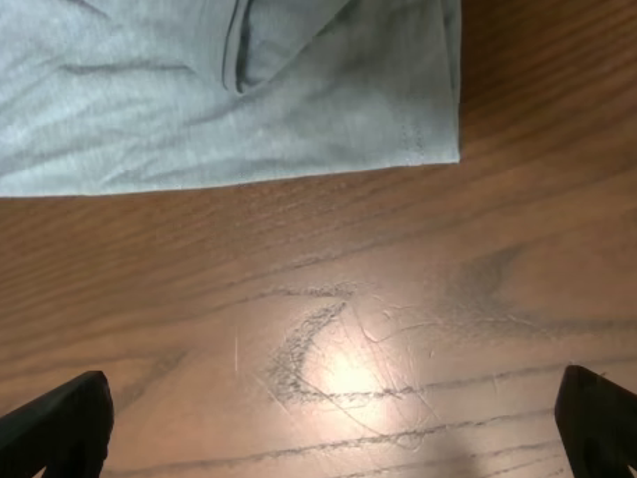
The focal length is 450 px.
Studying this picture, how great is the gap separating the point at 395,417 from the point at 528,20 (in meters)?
0.174

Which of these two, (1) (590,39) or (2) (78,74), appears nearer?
(1) (590,39)

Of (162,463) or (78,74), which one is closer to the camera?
(78,74)

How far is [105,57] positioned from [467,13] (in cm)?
15.4

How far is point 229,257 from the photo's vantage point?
20.8cm

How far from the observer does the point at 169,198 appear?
0.208 metres

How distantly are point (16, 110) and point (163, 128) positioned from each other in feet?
0.247

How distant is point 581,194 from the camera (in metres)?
0.173

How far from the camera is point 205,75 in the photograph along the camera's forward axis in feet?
0.635

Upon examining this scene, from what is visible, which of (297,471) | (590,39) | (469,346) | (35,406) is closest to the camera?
(35,406)

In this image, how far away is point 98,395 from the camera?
3.62 inches

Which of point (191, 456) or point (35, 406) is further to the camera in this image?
point (191, 456)

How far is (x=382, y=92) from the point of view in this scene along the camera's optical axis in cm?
18.1

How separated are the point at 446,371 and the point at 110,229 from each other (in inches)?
6.64

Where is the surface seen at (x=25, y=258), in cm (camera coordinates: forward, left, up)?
(22.9, 14.7, -1.0)

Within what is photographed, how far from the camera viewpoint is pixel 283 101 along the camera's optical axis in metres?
0.189

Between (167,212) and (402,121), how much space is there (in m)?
0.112

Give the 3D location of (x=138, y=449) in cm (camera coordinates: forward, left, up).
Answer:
(23.9, 9.4, -11.1)

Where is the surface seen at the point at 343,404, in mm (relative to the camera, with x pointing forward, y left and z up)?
(210, -12, -77)

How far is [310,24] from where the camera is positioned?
0.181 metres

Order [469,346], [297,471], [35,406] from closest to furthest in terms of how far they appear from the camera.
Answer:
[35,406] → [469,346] → [297,471]

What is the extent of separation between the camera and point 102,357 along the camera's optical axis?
23.2cm

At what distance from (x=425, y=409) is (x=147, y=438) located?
0.144 m
